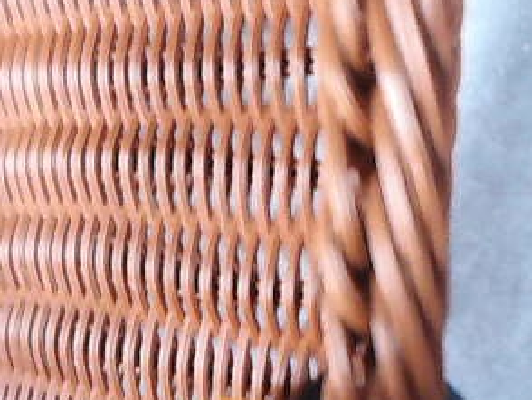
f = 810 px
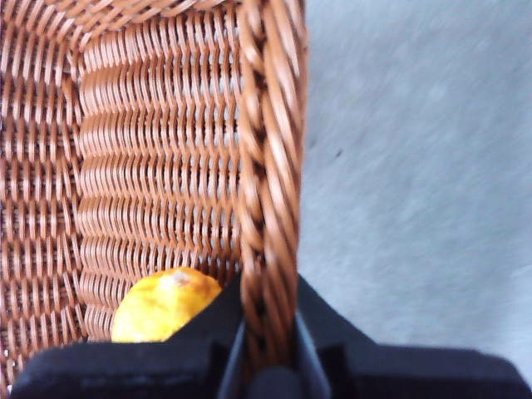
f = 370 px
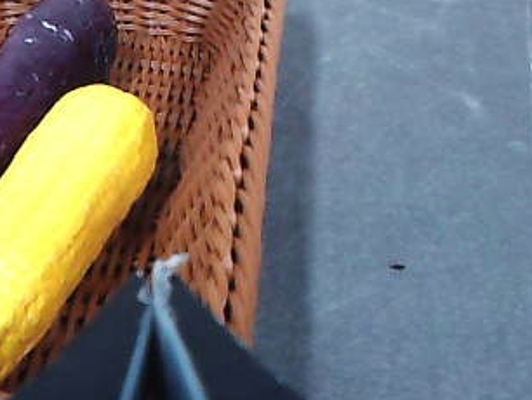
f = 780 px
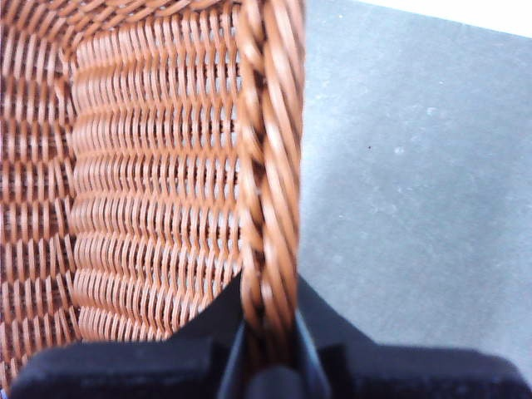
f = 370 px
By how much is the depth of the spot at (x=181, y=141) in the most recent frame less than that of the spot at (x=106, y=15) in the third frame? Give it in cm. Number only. 14.6
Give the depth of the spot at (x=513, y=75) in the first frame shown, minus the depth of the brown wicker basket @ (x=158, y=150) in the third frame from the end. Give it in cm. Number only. 21.9
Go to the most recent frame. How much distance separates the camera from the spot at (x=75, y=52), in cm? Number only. 22.2
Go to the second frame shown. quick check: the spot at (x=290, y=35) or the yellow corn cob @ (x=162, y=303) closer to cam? spot at (x=290, y=35)
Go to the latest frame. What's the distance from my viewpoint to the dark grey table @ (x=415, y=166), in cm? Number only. 51.5
